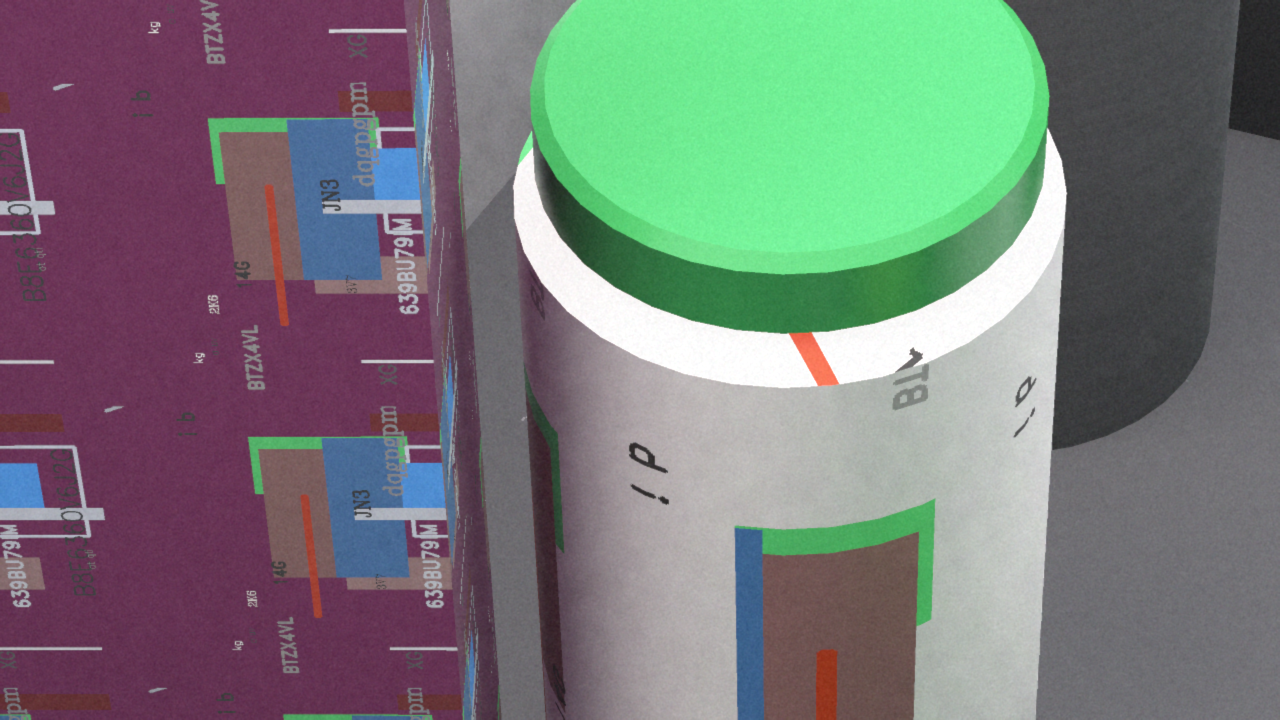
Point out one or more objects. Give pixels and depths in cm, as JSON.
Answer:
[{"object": "jar", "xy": [790, 358], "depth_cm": 59.5}]

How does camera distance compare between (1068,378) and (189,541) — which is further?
(1068,378)

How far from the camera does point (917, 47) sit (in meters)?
0.61

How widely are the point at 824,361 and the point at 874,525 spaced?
0.105 feet

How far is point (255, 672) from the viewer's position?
62.9 cm

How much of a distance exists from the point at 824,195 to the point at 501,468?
0.18 metres

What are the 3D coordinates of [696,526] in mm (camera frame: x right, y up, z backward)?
(8, -23, -618)

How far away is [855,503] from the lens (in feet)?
2.01

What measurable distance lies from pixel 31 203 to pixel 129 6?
0.04 metres

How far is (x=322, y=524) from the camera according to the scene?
0.61m

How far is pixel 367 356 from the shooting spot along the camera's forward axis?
0.58m

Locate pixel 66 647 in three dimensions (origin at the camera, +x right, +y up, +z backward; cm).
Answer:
(-8.0, -4.0, -62.6)

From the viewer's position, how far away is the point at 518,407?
774 millimetres

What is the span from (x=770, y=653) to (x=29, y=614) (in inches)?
4.09

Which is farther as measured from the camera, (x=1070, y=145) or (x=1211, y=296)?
(x=1211, y=296)

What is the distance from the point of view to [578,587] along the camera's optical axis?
0.65 m

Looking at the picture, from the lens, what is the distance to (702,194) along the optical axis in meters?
0.59

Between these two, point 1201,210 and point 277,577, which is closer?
point 277,577
